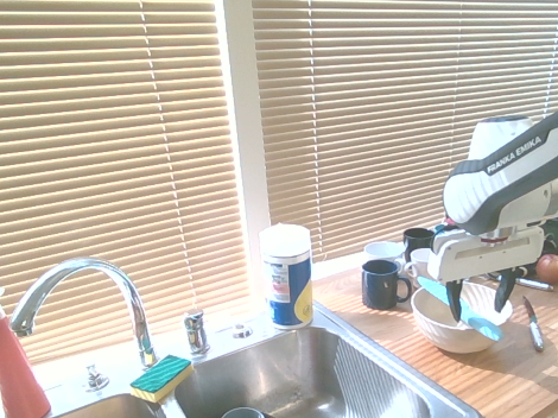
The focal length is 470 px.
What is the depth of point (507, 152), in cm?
53.1
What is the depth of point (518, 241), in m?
0.78
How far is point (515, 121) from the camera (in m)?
0.66
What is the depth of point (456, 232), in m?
0.76
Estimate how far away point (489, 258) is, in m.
0.78
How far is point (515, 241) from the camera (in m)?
0.78
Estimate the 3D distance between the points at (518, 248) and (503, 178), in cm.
28.3
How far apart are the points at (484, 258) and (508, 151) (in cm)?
28.1
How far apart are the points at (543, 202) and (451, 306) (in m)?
0.28
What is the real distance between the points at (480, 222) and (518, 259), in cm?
24.6
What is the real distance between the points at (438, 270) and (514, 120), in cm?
24.7
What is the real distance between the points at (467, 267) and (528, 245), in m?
0.11
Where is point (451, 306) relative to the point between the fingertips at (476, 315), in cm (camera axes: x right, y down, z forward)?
-5.2, -1.7, -2.3
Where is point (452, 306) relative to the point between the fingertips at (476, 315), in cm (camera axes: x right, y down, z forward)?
-5.2, -1.8, -2.8
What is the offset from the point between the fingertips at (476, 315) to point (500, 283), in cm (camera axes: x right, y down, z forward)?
3.5, -5.9, -2.0
